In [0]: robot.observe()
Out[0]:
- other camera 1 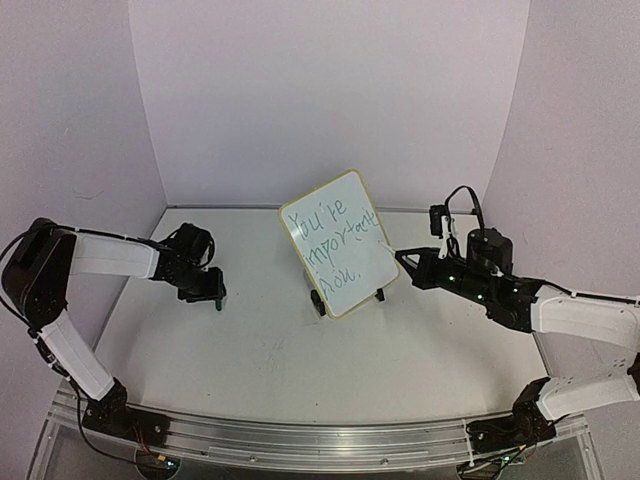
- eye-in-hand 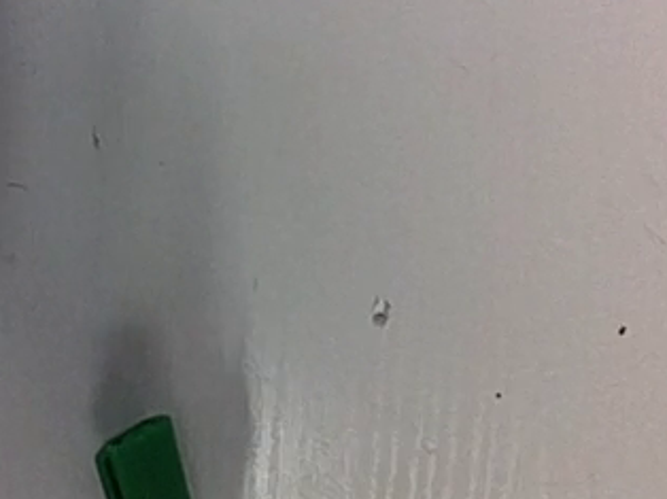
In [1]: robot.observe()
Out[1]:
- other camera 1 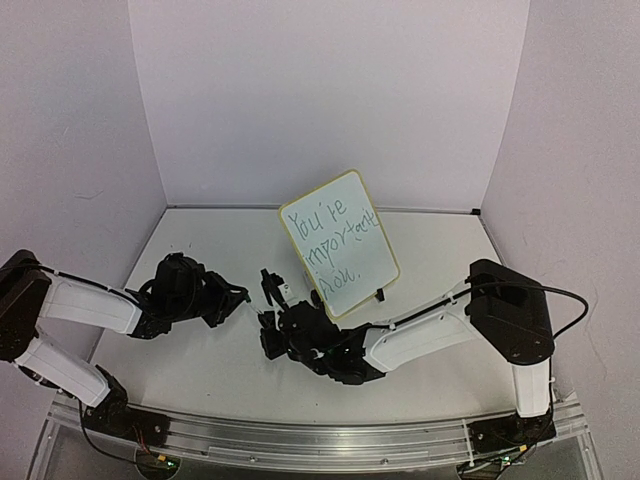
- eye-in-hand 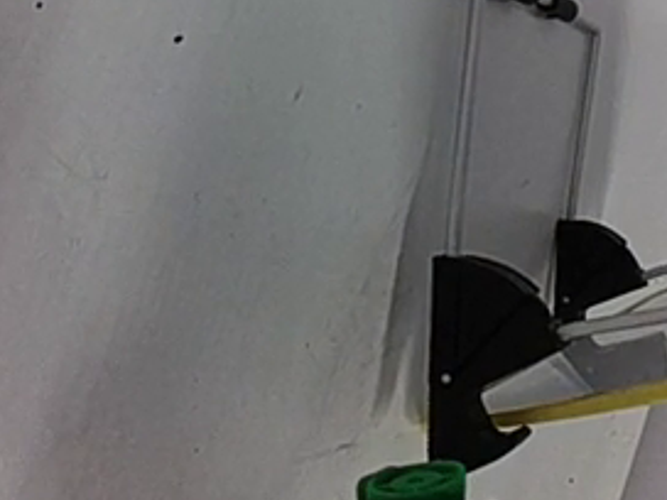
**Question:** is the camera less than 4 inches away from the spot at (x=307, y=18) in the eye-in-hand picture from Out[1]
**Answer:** no

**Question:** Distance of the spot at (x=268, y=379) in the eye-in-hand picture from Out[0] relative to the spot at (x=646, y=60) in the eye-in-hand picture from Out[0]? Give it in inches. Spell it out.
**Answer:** five inches

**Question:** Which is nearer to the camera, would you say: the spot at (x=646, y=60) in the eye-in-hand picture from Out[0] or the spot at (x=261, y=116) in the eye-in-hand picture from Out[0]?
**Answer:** the spot at (x=261, y=116) in the eye-in-hand picture from Out[0]

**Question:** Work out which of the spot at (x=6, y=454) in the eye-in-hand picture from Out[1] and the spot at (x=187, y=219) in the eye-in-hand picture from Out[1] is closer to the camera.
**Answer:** the spot at (x=6, y=454) in the eye-in-hand picture from Out[1]

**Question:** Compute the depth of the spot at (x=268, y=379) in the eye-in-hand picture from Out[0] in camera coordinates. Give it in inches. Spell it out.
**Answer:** five inches

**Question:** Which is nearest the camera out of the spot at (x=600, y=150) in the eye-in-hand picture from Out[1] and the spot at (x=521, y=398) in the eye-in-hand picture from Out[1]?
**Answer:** the spot at (x=521, y=398) in the eye-in-hand picture from Out[1]

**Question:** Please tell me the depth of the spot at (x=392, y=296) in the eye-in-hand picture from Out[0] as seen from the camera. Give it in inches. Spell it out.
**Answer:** six inches

